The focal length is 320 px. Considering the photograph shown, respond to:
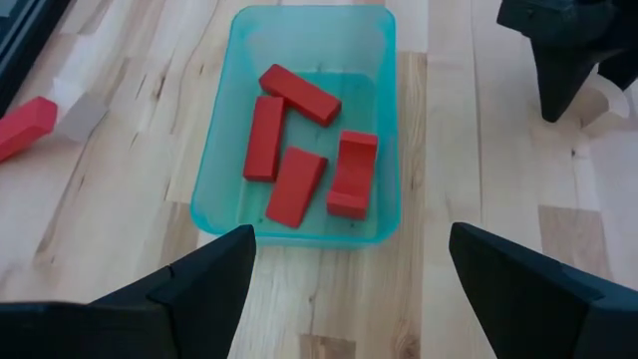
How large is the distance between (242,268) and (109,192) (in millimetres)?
243

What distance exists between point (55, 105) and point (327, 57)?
0.790ft

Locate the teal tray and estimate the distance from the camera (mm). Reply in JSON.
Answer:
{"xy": [215, 175], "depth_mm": 222}

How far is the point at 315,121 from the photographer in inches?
11.08

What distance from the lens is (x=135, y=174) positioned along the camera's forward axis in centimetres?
28.1

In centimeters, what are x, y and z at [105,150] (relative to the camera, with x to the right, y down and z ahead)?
(-19.8, -3.0, 29.2)

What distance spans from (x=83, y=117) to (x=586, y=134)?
1.446 ft

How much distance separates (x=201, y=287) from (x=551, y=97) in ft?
0.949

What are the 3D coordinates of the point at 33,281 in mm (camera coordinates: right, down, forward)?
(-226, 77, 250)

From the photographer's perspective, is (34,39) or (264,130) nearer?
(264,130)

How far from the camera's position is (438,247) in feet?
0.800

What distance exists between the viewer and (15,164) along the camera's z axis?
291 mm

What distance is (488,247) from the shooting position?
85mm

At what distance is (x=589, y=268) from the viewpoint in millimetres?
232

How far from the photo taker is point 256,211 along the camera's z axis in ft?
0.859

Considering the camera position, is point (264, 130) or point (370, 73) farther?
point (370, 73)

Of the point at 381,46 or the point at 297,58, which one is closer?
the point at 381,46

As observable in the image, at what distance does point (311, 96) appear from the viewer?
281 millimetres
